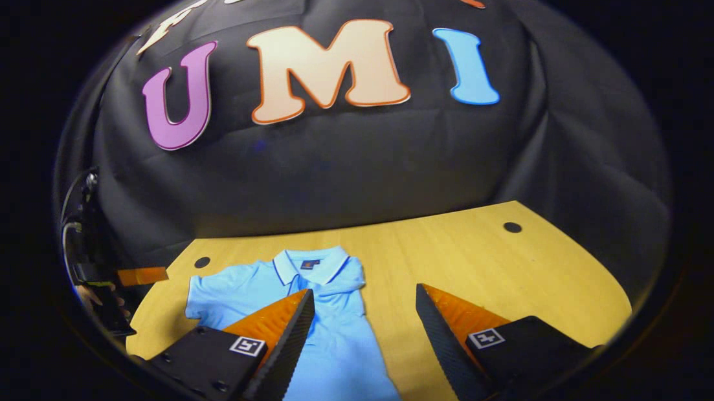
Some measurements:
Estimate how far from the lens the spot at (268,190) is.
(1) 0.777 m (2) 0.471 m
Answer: (2) 0.471 m
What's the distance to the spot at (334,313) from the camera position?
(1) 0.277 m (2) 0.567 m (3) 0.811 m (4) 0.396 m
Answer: (1) 0.277 m
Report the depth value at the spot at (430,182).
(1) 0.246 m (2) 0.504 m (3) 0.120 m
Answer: (2) 0.504 m
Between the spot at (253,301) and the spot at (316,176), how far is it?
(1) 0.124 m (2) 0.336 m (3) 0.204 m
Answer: (2) 0.336 m
